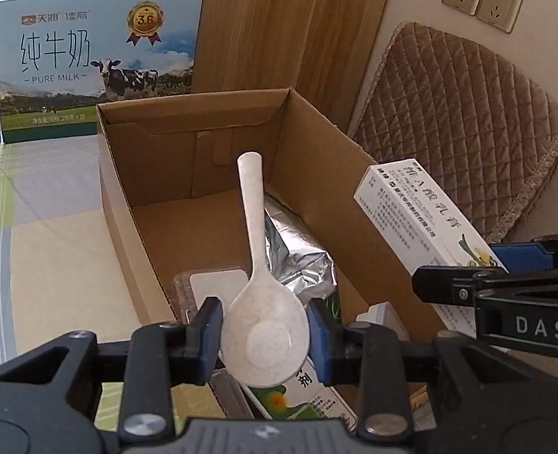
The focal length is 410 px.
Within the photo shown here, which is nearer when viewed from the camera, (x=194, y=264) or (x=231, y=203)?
(x=194, y=264)

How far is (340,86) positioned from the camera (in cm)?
90.2

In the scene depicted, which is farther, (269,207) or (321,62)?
(321,62)

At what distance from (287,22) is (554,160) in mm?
536

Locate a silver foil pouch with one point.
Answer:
[302, 247]

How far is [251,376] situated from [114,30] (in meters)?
0.45

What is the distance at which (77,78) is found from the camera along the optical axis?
45.4 cm

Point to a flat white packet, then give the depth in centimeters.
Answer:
(214, 287), 32.5 centimeters

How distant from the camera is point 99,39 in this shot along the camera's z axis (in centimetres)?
43.3

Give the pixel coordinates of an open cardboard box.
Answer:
(120,209)

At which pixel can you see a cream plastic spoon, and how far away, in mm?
(260,291), 168 mm

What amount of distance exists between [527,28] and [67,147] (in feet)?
2.50

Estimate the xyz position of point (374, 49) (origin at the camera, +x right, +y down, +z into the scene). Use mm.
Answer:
(223, -406, 869)

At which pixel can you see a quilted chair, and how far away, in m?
(466, 121), 0.666 m

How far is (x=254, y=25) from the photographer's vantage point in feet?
2.23

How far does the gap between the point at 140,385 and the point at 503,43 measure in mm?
783

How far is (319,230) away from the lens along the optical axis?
17.55 inches

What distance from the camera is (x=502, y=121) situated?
609 mm

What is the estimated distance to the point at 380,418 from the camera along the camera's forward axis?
64mm

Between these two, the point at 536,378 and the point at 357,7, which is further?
the point at 357,7

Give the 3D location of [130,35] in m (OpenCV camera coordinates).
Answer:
(-0.183, -0.236, 0.448)

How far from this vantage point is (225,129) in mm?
420
